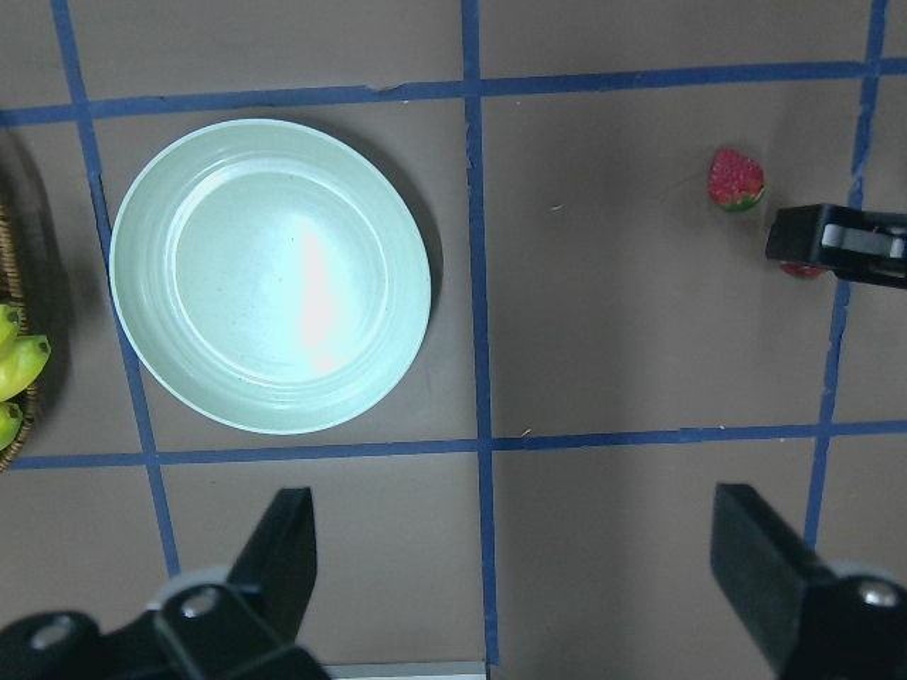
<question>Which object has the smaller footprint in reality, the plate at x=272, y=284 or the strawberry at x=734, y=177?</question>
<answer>the strawberry</answer>
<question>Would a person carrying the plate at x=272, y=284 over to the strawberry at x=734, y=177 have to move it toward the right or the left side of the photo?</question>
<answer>right</answer>
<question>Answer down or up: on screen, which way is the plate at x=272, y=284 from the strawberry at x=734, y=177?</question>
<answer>down</answer>
